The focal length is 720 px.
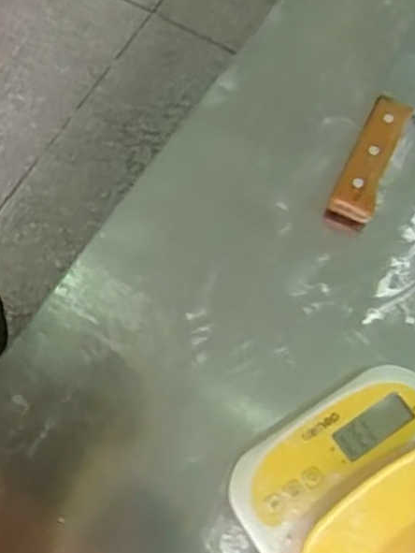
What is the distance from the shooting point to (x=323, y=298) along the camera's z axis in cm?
51.0

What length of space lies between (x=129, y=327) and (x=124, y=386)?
0.043 meters

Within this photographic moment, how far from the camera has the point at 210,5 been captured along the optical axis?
4.997 ft

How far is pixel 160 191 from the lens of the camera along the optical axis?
1.769ft

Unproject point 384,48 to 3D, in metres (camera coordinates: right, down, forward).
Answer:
(0.137, -0.178, 0.582)

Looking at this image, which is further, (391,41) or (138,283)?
(391,41)

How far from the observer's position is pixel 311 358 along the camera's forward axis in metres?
0.490

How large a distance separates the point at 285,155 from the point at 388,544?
282 mm

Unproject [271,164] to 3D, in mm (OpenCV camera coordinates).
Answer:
(47, -84, 548)

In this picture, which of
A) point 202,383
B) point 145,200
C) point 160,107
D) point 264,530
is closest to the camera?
point 264,530

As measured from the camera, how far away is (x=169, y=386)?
48.6 cm

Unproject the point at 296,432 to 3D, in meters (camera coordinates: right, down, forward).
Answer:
(0.056, 0.099, 0.459)

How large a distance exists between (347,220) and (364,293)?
0.056m

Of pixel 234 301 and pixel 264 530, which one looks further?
pixel 234 301

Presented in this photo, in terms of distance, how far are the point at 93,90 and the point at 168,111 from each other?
17.4cm

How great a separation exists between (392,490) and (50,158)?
115.2 centimetres

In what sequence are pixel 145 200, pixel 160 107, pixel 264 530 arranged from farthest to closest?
pixel 160 107 > pixel 145 200 > pixel 264 530

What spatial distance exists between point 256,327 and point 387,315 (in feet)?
0.301

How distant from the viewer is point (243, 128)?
1.848 ft

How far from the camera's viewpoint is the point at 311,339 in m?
0.497

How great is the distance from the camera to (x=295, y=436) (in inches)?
18.05

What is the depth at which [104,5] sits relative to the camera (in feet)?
5.053
